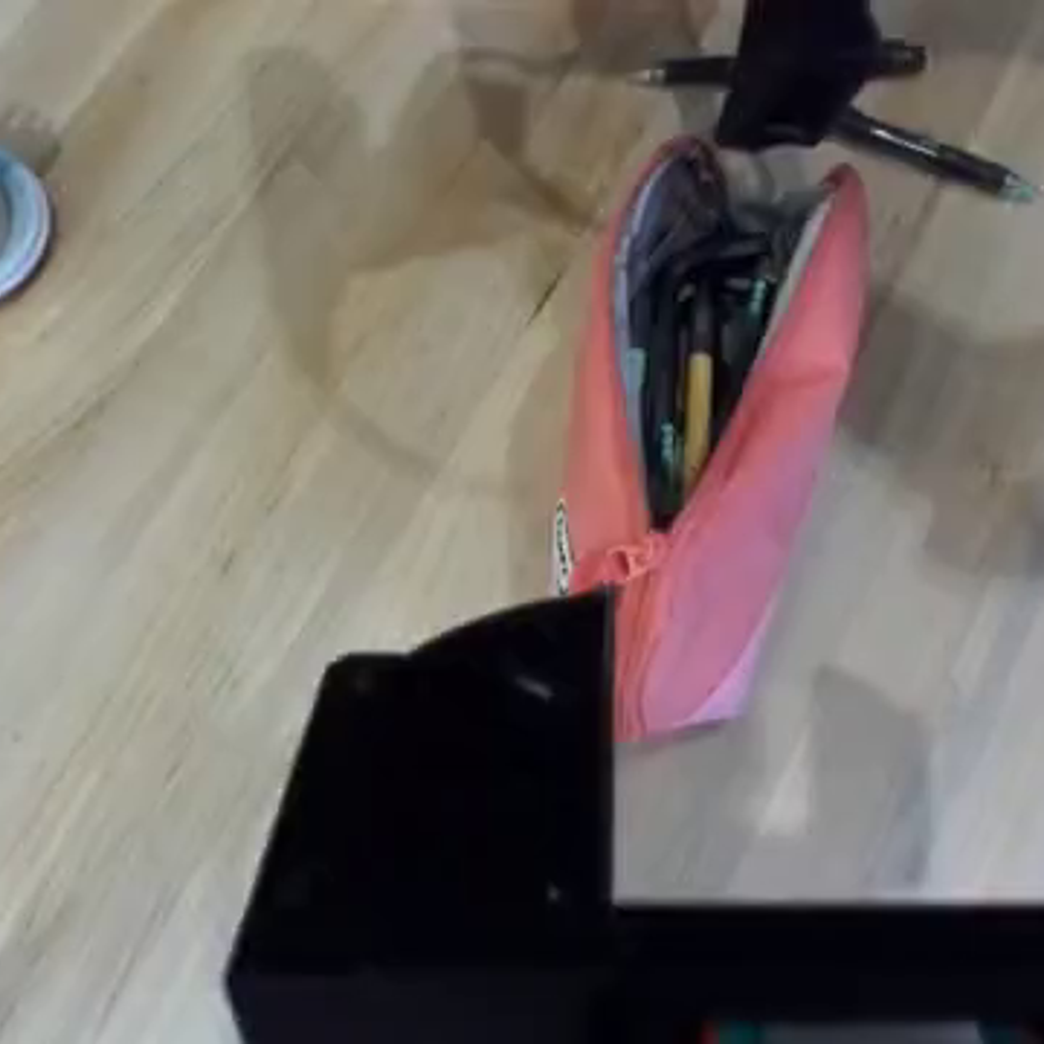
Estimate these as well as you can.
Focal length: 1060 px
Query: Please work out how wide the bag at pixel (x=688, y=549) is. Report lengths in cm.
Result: 8.8
